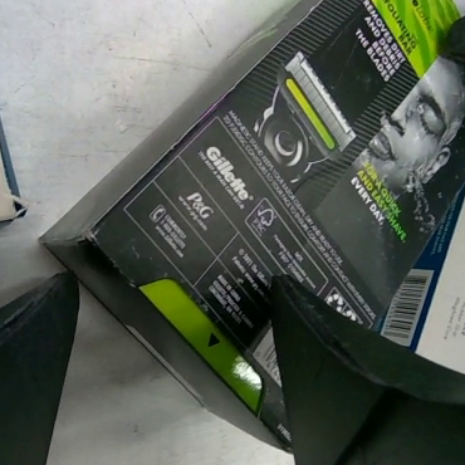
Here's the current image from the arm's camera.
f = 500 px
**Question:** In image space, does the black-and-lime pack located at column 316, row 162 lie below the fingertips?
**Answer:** No.

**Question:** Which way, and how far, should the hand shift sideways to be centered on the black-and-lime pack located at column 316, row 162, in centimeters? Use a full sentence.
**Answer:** The arm's lateral step to align the jaws with the black-and-lime pack located at column 316, row 162 is 4.5 cm to the right.

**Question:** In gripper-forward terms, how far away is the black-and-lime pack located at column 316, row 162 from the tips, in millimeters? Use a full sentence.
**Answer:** Looking down the gripper's axis, the fingertips are behind the black-and-lime pack located at column 316, row 162 by 37 mm.

